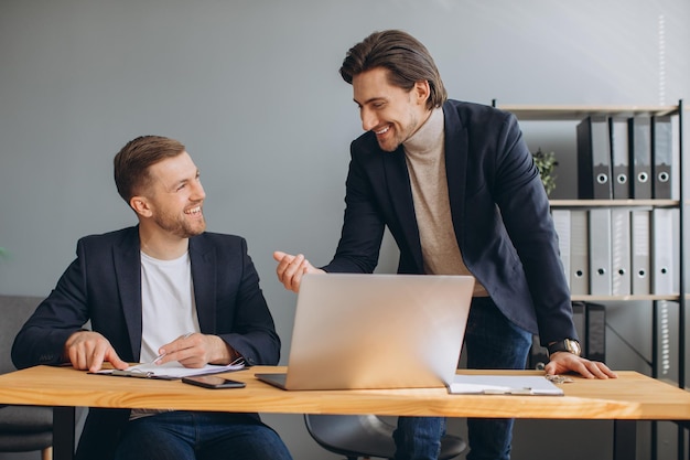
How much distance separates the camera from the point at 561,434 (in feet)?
10.3

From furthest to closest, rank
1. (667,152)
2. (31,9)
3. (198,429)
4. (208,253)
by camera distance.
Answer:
(31,9), (667,152), (208,253), (198,429)

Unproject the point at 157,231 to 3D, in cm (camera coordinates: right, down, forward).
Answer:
(-49, 0, 198)

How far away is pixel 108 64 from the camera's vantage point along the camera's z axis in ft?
10.8

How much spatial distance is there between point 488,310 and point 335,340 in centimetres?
72

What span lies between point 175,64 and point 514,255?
1963 mm

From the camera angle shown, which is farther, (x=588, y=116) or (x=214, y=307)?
(x=588, y=116)

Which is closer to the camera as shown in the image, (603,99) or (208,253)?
(208,253)

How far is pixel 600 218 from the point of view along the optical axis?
2.82 m

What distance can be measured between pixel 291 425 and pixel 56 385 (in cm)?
199

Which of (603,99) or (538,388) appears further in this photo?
(603,99)

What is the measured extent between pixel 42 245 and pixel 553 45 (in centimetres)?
236

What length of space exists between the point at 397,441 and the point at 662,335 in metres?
1.86

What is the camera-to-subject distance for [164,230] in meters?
1.96

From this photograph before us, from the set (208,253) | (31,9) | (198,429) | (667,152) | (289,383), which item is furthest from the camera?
(31,9)

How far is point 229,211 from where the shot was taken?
3.24 m

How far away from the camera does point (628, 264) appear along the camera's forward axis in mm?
2818

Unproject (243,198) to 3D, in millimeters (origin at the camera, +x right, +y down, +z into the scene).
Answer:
(-438, -137, 3238)

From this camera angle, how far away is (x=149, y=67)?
328cm

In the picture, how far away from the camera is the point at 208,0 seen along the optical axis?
3.27 m

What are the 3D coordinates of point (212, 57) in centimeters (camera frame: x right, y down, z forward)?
(-58, -75, 327)

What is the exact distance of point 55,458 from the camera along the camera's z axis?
1316 mm

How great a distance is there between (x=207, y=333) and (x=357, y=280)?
0.78 meters
